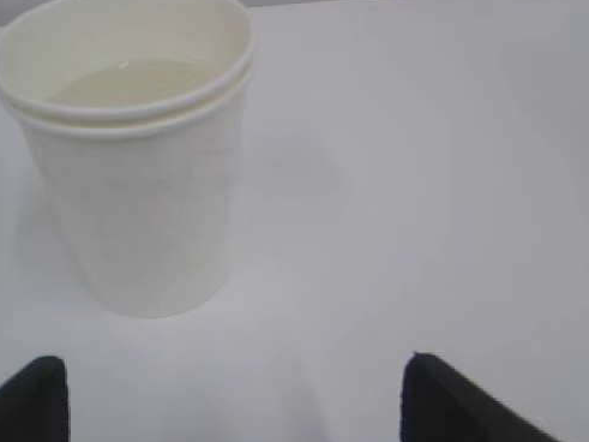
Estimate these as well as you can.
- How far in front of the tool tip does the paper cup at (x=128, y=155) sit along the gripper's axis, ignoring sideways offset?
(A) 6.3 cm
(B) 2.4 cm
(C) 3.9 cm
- (C) 3.9 cm
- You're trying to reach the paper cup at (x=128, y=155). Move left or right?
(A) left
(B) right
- (A) left
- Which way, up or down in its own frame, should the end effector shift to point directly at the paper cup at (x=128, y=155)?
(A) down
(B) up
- (B) up
